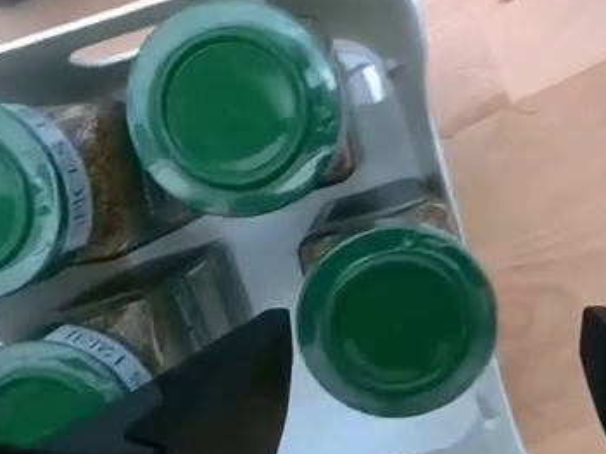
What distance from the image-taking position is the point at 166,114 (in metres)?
0.118

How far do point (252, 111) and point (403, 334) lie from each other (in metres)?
0.053

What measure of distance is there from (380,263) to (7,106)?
0.277 feet

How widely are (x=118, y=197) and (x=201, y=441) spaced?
0.095 m

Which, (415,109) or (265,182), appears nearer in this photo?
(265,182)

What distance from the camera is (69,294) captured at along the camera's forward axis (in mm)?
181

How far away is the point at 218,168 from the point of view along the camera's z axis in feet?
0.386

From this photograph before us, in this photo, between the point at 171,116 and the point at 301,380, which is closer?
the point at 171,116

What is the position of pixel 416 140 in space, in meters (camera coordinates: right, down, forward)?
(0.045, -0.034, 0.218)

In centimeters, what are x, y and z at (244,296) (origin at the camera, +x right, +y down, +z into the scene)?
(-2.3, 2.8, 23.4)

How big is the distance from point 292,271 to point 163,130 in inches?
4.90

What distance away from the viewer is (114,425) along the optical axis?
0.217ft

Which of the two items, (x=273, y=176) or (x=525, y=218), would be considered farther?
(x=525, y=218)

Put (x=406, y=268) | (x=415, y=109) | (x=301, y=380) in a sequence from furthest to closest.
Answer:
1. (x=301, y=380)
2. (x=415, y=109)
3. (x=406, y=268)

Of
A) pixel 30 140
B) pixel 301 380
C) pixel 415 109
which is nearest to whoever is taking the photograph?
pixel 30 140

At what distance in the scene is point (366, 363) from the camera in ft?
0.344

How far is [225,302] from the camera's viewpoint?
0.211m

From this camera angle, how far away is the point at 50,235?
0.414ft

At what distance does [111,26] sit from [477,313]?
117 millimetres

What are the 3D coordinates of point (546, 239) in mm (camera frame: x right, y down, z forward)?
(101, 5, 221)

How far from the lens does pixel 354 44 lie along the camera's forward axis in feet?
0.707

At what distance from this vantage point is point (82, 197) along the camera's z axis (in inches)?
5.18

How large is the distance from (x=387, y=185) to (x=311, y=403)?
0.099 meters
